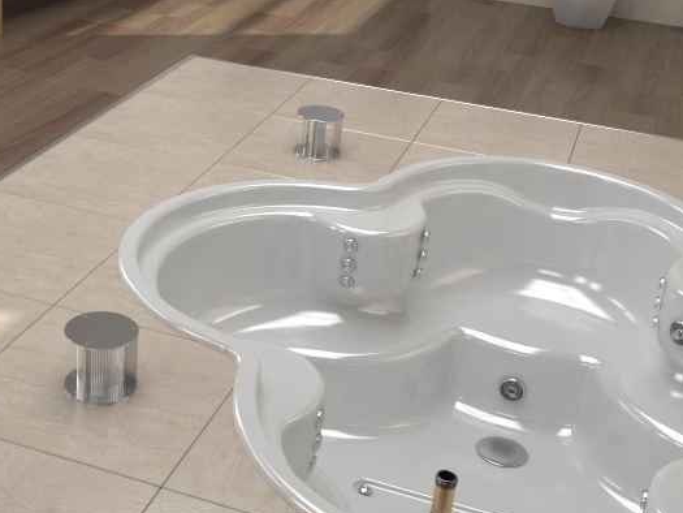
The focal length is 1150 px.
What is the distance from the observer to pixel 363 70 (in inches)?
177

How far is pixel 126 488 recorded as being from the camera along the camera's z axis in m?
2.07

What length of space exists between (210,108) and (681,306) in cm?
168

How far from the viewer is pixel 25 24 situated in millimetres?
4680

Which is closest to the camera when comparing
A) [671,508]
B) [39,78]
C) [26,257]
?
[671,508]

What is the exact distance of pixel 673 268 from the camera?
10.7 feet

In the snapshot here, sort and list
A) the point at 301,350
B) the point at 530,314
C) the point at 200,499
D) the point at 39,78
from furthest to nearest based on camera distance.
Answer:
the point at 39,78 → the point at 530,314 → the point at 301,350 → the point at 200,499

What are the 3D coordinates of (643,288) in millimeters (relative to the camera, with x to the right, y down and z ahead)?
(907, 94, 3599)

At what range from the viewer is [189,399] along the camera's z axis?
2349mm

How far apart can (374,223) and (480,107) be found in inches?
42.4

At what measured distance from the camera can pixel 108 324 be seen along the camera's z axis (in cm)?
232

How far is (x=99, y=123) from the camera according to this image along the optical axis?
3.72 metres

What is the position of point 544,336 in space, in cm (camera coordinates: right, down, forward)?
(61, 24, 356)

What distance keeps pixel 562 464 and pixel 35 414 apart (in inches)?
67.7

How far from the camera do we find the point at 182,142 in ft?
11.9

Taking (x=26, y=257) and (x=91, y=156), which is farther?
(x=91, y=156)

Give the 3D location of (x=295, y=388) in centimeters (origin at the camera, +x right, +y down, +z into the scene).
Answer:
(-10, 29, 252)

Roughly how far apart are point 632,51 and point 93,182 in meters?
2.78

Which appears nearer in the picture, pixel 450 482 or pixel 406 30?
pixel 450 482

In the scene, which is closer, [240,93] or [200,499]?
[200,499]

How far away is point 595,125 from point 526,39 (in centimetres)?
111

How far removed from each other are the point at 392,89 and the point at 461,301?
998 millimetres

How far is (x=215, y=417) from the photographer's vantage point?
2.30 metres
